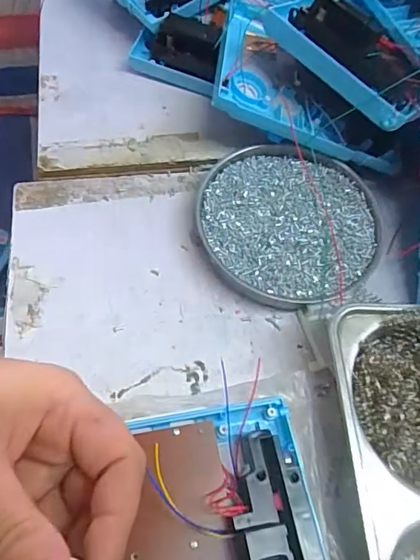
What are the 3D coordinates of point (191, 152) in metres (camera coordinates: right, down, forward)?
(-0.015, -0.106, 0.378)

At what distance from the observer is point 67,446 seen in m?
0.187

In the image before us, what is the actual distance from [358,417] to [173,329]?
0.415ft

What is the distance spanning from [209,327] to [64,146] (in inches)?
7.44

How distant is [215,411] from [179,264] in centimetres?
12.0

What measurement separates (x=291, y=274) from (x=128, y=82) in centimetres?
23.7

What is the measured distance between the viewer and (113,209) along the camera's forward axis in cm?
36.3

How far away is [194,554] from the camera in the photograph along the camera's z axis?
0.783 ft

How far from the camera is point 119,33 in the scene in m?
0.425

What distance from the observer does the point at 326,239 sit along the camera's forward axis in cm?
35.0

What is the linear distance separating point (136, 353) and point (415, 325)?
0.177 meters

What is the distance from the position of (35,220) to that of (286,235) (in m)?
0.193

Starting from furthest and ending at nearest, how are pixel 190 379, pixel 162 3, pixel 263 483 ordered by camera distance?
pixel 162 3, pixel 190 379, pixel 263 483

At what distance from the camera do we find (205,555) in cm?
23.9

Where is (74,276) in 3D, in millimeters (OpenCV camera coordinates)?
(-98, -3, 334)

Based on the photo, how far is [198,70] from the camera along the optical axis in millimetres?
392

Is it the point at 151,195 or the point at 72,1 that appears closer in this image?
the point at 151,195

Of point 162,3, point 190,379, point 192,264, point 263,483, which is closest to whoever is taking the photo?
point 263,483

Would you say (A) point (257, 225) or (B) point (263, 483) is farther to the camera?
(A) point (257, 225)

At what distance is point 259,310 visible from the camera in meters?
0.338

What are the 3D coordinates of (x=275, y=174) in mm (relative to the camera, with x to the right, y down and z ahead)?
(53, -86, 373)

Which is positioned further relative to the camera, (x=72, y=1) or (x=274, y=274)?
(x=72, y=1)

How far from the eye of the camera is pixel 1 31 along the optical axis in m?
0.990
